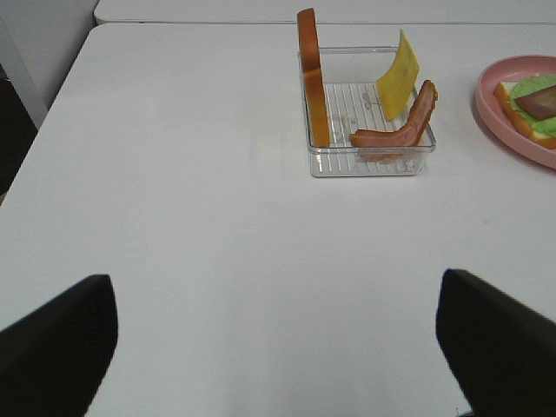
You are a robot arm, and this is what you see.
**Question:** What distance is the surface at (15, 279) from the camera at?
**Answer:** Looks like 15.5in.

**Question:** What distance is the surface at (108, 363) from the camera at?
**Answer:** Looks like 4.6in.

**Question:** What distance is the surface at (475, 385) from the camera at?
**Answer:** Looks like 4.0in.

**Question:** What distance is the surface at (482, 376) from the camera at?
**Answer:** Looks like 3.9in.

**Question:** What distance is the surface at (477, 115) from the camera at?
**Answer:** Looks like 21.8in.

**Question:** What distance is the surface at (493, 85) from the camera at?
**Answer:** Looks like 22.7in.

